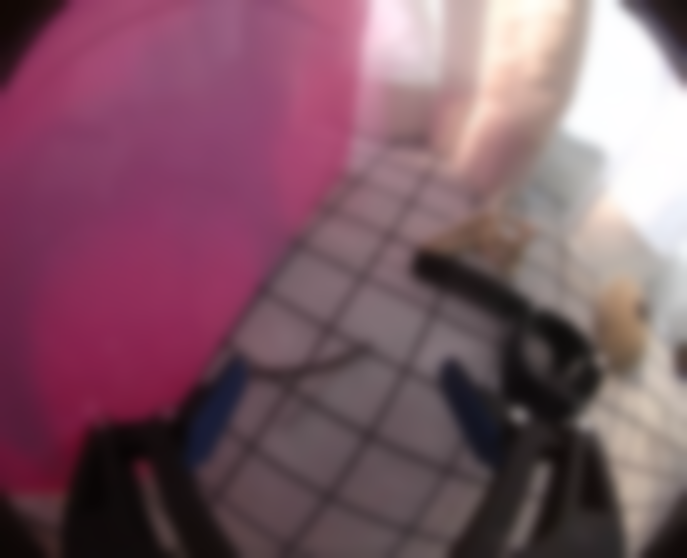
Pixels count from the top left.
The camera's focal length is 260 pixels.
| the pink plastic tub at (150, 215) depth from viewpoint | 6 centimeters |
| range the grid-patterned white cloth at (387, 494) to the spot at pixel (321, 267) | 13 centimeters |
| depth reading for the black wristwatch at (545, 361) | 13 centimeters |
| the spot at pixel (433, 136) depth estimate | 22 centimeters |
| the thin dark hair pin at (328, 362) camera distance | 13 centimeters |
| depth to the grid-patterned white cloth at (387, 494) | 10 centimeters |
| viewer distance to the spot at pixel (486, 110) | 15 centimeters |
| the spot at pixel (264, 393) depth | 12 centimeters |
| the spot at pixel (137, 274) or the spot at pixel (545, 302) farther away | the spot at pixel (545, 302) |
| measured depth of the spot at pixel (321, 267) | 16 centimeters |
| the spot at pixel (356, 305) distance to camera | 15 centimeters |
